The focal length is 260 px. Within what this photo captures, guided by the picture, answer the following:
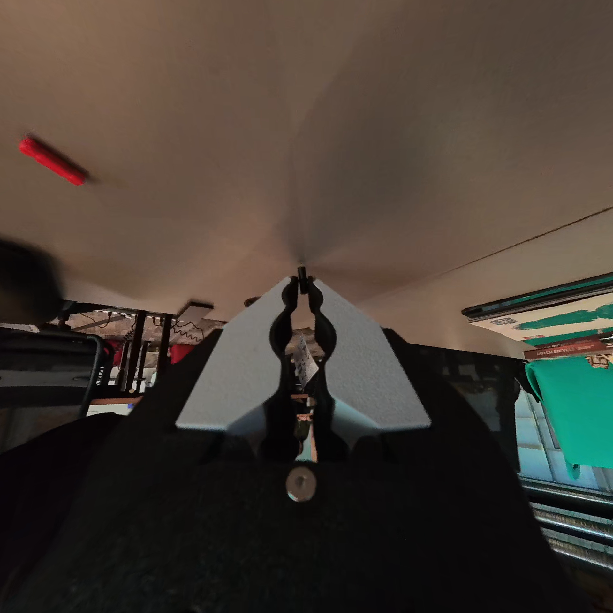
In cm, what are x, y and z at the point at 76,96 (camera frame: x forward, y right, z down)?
(6.7, -5.9, -5.4)

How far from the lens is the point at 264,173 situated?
0.301 ft

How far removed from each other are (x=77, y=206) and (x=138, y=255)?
0.04 meters

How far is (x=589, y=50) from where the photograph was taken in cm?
6.2

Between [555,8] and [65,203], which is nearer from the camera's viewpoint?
[555,8]

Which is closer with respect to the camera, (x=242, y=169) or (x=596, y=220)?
(x=242, y=169)

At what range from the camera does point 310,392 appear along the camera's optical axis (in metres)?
2.41

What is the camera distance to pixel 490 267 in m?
0.17

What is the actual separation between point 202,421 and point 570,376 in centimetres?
96.0

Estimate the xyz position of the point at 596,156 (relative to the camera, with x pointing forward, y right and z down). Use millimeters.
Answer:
(91, 103, -53)

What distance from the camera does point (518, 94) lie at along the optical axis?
71 millimetres

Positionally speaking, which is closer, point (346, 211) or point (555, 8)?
point (555, 8)

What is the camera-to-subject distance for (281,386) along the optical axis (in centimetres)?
7.3

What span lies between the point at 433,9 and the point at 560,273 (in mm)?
205

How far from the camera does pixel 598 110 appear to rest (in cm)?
7.6

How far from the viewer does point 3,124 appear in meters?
0.07

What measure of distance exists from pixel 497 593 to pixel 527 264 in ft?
0.62
